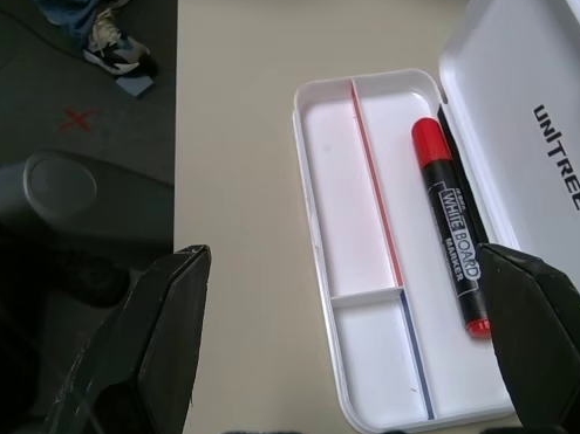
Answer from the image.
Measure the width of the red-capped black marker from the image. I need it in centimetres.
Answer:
1.6
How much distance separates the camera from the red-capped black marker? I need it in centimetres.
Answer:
22.5
